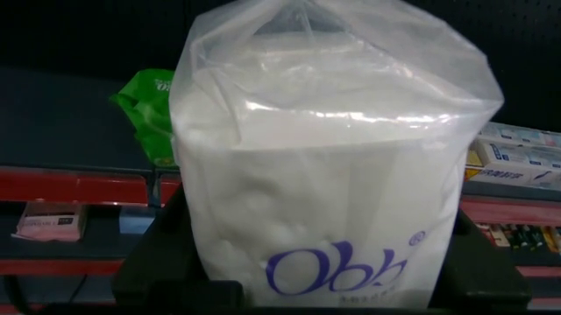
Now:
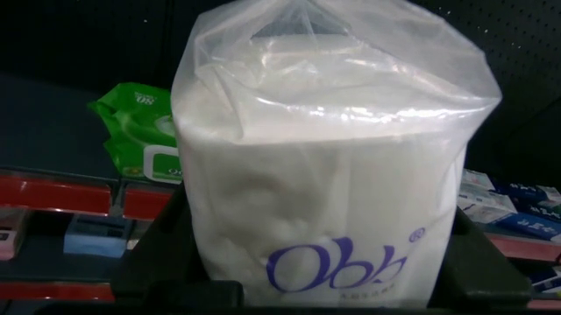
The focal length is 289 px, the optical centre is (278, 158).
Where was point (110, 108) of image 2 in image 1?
[131, 99]
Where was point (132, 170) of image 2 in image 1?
[164, 160]
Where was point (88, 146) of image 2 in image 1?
[120, 138]
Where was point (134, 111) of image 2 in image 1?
[156, 100]
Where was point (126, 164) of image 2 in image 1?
[157, 156]
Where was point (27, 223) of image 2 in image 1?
[87, 207]
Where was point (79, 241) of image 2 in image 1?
[132, 223]
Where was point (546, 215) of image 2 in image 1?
out of view
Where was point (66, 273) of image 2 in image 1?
[125, 251]
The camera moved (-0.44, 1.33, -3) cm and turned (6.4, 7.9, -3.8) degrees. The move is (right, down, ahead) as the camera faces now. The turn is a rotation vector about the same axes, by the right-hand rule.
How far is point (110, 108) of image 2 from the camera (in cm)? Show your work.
Same point in image 1: (131, 99)
Lens distortion: small
Without the rotation = (131, 99) rotated by (-6.4, -7.9, 3.8) degrees = (84, 117)
Disparity in x = 84 − 110 = -26 px
Pixels from centre = 84 − 278 = -194 px
Depth = (focal length × move right − pixels from centre × move ahead) / disparity = (289 × (-0.44) − (-194) × (-3)) / (-26) = (-127.16 − 582) / (-26) = -709.16 / (-26) = 27.3 cm
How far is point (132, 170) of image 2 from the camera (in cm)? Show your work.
Same point in image 1: (164, 160)
Lens distortion: small
Without the rotation = (164, 160) rotated by (-6.4, -7.9, 3.8) degrees = (113, 184)
Disparity in x = 113 − 132 = -19 px
Pixels from centre = 113 − 278 = -165 px
Depth = (focal length × move right − pixels from centre × move ahead) / disparity = (289 × (-0.44) − (-165) × (-3)) / (-19) = (-127.16 − 495) / (-19) = -622.16 / (-19) = 32.7 cm
